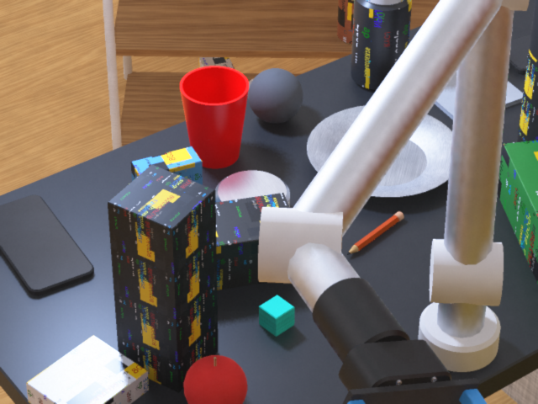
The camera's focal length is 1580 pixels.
Estimate the distance between the camera and the phone located at column 40, row 247.
[a] 5.7 feet [b] 3.0 feet [c] 10.6 feet [d] 1.6 feet

[a] 5.7 feet

From where this photo was taken, how far away is the cup located at column 214, row 113?
[a] 2.9 feet [b] 4.1 feet [c] 8.4 feet [d] 5.9 feet

[d] 5.9 feet

Need depth of the pencil located at column 377, row 232 from the camera.
[a] 10.9 feet [b] 5.7 feet [c] 3.0 feet [d] 20.8 feet

[b] 5.7 feet

Would you say the block located at column 276, row 316 sits under 12 feet away from the camera?
[a] Yes [b] No

[a] Yes

Which of the point at column 449, row 229 and the point at column 224, row 139 is the camera farther from?
[a] the point at column 224, row 139 [b] the point at column 449, row 229

[a] the point at column 224, row 139

distance from the phone located at column 40, row 247 to the pencil located at column 377, row 232?
[a] 0.1 feet [b] 1.2 feet [c] 0.6 feet [d] 0.3 feet

[b] 1.2 feet

From where this photo was taken, how far away is the point at column 71, row 282?
[a] 2.6 feet [b] 0.6 feet [c] 5.5 feet [d] 1.2 feet

[c] 5.5 feet

